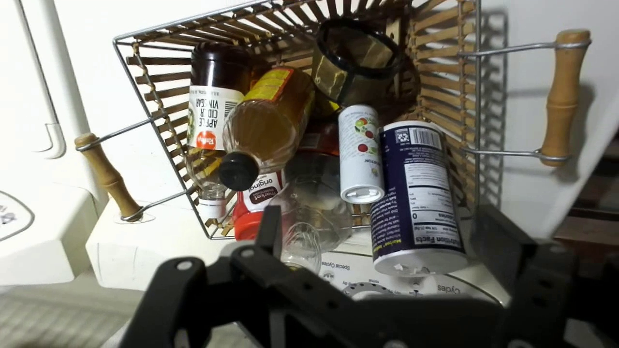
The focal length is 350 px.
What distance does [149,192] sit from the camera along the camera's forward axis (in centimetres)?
55.6

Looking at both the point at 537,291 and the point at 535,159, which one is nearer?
the point at 537,291

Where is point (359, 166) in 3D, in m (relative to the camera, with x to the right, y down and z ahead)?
(0.043, -0.009, 0.323)

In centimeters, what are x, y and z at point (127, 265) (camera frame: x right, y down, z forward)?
(-28.7, 14.0, 55.4)

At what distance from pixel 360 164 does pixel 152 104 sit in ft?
0.818

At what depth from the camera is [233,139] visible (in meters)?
0.301

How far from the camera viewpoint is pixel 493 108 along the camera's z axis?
418 mm

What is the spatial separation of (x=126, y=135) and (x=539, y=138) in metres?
0.545

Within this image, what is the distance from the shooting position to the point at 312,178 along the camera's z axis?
1.236ft

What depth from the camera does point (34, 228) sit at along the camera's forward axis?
53.5 cm

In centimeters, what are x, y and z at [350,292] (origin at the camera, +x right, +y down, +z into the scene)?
(5.5, 16.5, 50.4)

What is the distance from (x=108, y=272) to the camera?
56.5 cm

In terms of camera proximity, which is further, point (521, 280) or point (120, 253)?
point (120, 253)

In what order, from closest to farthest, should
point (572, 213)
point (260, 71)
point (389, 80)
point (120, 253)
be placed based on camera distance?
point (389, 80), point (260, 71), point (120, 253), point (572, 213)

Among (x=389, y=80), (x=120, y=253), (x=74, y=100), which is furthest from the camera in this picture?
(x=120, y=253)

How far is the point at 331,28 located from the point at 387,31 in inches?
2.35

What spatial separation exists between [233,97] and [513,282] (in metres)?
0.314

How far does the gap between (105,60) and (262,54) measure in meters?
0.212

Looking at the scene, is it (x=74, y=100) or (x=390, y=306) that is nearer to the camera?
(x=390, y=306)

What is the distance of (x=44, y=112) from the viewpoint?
503 millimetres

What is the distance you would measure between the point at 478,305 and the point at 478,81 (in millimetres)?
260

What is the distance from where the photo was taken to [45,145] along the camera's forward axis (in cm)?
53.5

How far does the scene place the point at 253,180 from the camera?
0.281m
